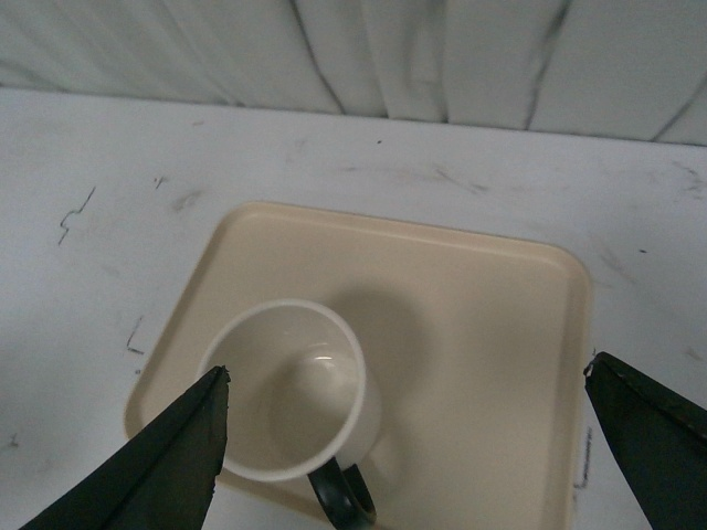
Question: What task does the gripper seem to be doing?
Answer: It seems to be picking up a mug from a tray or setting it down there.

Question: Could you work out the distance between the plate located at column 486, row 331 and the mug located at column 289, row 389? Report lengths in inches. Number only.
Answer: 5.6

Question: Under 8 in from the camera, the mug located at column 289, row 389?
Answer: No.

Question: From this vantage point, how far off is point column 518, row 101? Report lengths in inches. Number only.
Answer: 13.7

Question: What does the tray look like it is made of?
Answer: Smooth plastic

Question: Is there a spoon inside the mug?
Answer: No, there is no spoon in the mug.

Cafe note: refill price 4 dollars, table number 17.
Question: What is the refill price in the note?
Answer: The refill price is 4 dollars.

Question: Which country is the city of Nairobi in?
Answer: Kenya

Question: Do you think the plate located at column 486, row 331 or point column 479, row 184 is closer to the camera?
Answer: plate located at column 486, row 331

